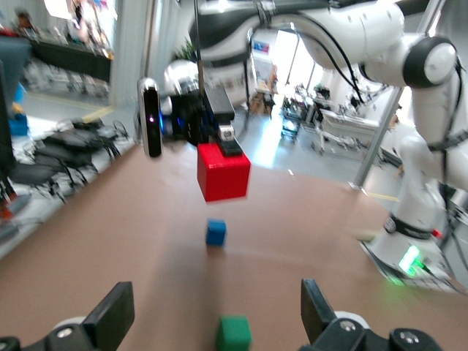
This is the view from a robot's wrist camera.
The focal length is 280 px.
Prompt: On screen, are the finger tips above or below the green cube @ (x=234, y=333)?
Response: In the photo, the finger tips are above the green cube @ (x=234, y=333).

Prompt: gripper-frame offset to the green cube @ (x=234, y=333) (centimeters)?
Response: The gripper should go 1 cm to the right, 23 cm down and 30 cm forward.

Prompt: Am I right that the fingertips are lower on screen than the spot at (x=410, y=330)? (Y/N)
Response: N.

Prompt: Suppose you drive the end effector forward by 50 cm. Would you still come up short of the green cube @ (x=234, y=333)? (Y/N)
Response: N

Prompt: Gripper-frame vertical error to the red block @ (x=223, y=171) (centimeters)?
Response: The gripper's vertical error to the red block @ (x=223, y=171), expressed in its own frame, is 6 cm up.

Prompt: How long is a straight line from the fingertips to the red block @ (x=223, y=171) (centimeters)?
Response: 14 cm from the fingertips.

